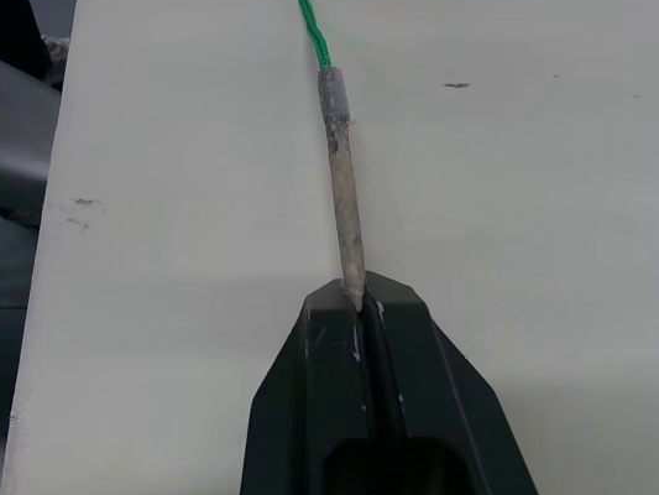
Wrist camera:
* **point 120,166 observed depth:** 4.4 in
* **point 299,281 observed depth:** 4.0 in
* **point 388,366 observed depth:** 2.6 in
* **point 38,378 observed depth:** 3.6 in
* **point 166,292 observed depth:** 4.0 in
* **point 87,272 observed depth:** 4.0 in
